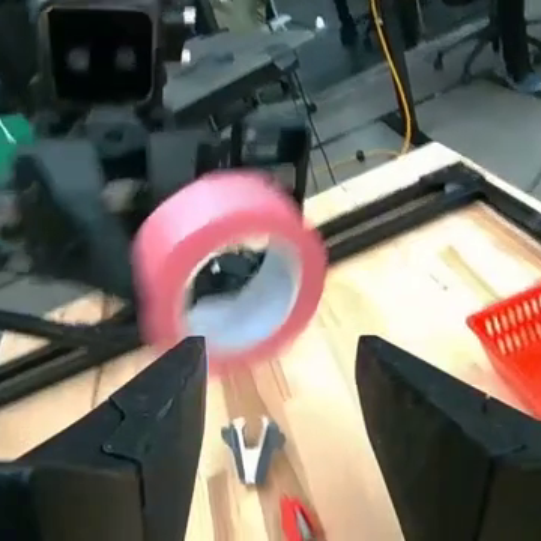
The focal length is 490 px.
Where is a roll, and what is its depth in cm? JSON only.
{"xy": [230, 209], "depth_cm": 13.0}
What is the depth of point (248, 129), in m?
0.226
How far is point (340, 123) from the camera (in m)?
2.912
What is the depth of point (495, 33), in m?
2.559
